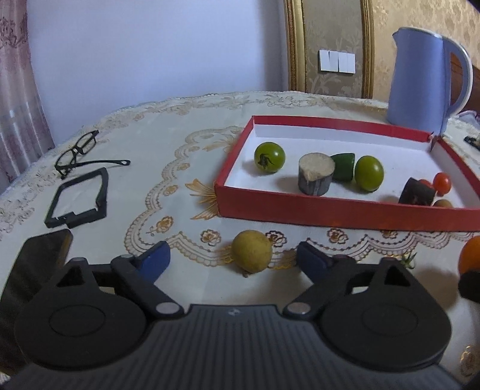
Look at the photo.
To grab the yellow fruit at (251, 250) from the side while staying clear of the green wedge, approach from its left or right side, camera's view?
left
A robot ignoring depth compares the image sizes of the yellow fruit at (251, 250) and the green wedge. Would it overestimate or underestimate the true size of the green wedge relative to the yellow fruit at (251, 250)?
underestimate
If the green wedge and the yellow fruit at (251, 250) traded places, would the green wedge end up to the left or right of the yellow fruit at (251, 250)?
left
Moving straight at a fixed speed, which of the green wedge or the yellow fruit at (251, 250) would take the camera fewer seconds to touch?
the yellow fruit
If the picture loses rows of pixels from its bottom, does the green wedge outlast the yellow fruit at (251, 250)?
yes
